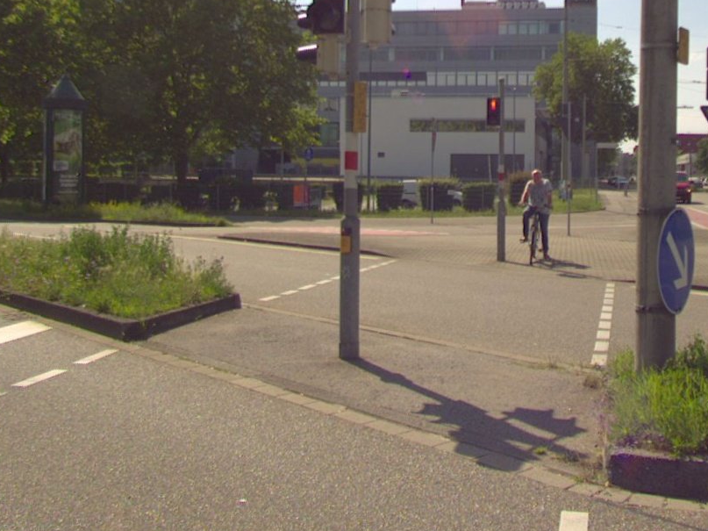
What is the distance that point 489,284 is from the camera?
43.2 feet

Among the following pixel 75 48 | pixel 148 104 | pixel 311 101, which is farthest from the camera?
pixel 311 101

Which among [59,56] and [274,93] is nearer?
[59,56]

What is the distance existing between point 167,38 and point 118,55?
9.32 ft

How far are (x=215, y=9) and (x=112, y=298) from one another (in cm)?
3387

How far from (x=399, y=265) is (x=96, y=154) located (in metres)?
35.8

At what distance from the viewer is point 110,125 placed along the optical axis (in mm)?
49345

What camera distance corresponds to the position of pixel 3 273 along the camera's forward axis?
10.9 m

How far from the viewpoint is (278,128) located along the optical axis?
145 ft

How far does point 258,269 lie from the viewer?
15259 millimetres

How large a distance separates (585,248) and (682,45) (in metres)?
15.6

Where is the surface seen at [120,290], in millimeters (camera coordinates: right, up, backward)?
(-2333, -217, -9224)

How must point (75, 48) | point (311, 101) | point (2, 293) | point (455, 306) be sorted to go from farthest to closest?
point (311, 101) → point (75, 48) → point (455, 306) → point (2, 293)

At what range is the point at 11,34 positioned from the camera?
38.7 meters

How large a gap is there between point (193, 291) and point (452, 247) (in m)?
11.4

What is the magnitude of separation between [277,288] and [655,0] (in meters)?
8.54

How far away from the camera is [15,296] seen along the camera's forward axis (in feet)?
32.7

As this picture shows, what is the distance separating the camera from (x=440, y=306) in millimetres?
10642

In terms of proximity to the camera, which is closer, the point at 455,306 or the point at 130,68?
the point at 455,306

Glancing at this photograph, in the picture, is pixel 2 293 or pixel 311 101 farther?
pixel 311 101

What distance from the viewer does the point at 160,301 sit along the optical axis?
28.7 ft

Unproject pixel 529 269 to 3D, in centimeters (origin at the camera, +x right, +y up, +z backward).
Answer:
(321, -6, -1584)

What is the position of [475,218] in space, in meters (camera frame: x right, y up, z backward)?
(5.00, 1.83, -35.31)
